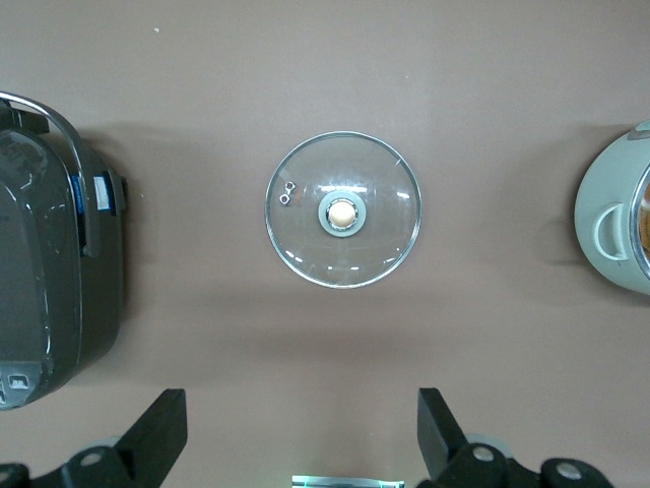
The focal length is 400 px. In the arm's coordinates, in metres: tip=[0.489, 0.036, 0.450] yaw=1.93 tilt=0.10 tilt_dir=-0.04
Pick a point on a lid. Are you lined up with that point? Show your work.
Lid: pixel (343, 205)
Where the gripper would land: (332, 236)
Error right in the image ≈ 0.018 m
Error up in the image ≈ 0.049 m
Image right, in the arm's axes = (cos(yaw), sin(yaw)) = (cos(1.93), sin(1.93)) = (-0.352, 0.936)
Image up, in the arm's axes = (-sin(yaw), cos(yaw)) = (-0.936, -0.352)
Move = error right × image right + error up × image up = 0.018 × (-0.352, 0.936) + 0.049 × (-0.936, -0.352) = (-0.052, 0.000) m
Goal = tip + move = (0.489, 0.036) + (-0.052, 0.000) = (0.437, 0.036) m
Length of the move = √((-0.052)² + 0.000²) = 0.052 m
Lined up (within 0.02 m)? 0.052 ≥ 0.02, so no
